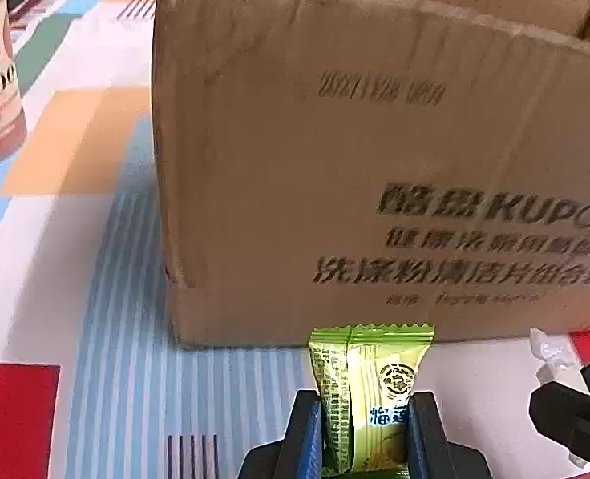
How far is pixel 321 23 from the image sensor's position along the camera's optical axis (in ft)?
0.35

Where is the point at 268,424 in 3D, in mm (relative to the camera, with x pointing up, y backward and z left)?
(-73, -187, 12)

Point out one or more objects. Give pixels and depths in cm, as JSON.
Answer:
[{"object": "table", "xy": [90, 299], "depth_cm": 22.0}, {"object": "cardboard box", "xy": [410, 122], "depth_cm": 12.9}]

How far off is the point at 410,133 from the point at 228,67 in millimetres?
52

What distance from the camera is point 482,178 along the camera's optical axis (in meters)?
0.14

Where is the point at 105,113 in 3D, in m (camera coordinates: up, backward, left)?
(0.092, -0.331, 0.138)

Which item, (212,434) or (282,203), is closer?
(282,203)

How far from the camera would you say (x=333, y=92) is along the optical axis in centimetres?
12.1

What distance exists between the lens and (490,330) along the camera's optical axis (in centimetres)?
21.5

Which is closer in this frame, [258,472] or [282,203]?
[258,472]

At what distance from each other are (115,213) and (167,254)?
11.7cm

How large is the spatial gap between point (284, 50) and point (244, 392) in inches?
5.41

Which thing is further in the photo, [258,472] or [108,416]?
[108,416]

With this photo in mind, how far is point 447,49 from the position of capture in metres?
0.11

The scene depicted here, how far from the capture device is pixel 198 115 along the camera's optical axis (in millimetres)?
123

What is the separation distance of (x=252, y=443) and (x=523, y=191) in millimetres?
136

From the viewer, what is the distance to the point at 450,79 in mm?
119

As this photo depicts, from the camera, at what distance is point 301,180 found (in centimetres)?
14.1
